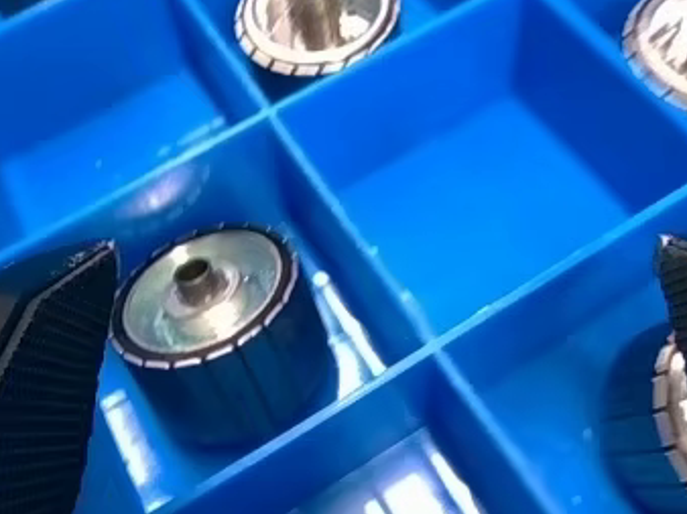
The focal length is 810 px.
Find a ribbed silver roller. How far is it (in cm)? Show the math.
Pixel: (218, 334)
Endpoints: (145, 387), (309, 284)
Span in the image = √((309 − 145)² + (387 − 284)²) = 194 px
Real span ≈ 3.1 cm
Distance = focal length × real span ÷ span in the image = 810 × 3.1 ÷ 194 = 12.9 cm
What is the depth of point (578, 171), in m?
0.164
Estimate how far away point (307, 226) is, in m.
0.152
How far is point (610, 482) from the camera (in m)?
0.126
